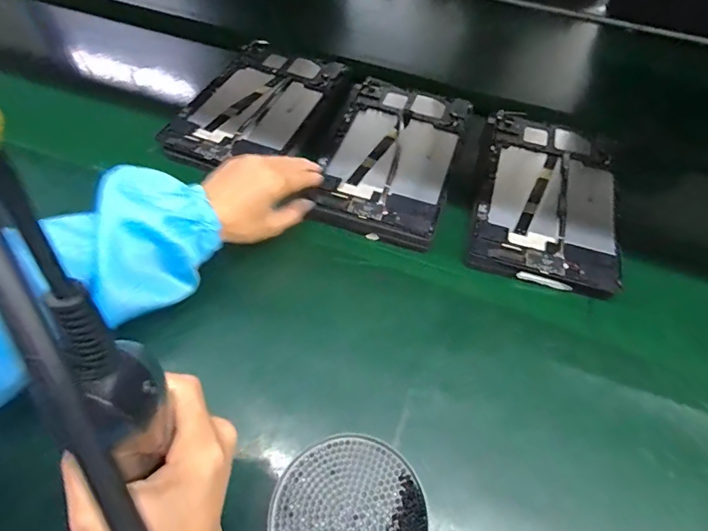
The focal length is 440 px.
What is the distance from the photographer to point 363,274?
1.445ft

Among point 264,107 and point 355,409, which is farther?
point 264,107

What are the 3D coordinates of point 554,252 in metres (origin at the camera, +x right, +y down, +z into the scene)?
(0.202, -0.013, 0.438)

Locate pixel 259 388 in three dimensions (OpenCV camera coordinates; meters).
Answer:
(-0.083, 0.107, 0.380)

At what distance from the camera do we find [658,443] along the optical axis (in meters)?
0.366

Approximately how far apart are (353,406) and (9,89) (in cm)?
57.4

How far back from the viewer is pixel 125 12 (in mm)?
692

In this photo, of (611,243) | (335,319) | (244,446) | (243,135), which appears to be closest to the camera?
(244,446)

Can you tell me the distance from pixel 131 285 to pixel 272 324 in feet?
0.401

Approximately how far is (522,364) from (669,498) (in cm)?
14.5

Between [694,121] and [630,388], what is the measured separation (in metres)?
0.514

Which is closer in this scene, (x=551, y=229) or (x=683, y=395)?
(x=683, y=395)

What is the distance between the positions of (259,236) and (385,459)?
0.224 meters

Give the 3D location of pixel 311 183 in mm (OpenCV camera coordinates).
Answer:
(-43, -82, 437)

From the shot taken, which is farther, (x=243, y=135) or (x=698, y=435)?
(x=243, y=135)

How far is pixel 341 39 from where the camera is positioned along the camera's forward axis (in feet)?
2.886

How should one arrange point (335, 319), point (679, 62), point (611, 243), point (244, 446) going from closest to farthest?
point (244, 446) < point (335, 319) < point (611, 243) < point (679, 62)

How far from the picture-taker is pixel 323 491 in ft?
1.088

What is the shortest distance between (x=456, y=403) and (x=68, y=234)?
1.119 ft

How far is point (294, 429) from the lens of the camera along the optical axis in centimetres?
36.5

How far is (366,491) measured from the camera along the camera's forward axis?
0.331m

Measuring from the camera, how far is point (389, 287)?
1.431 ft

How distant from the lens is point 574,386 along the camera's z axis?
0.387m
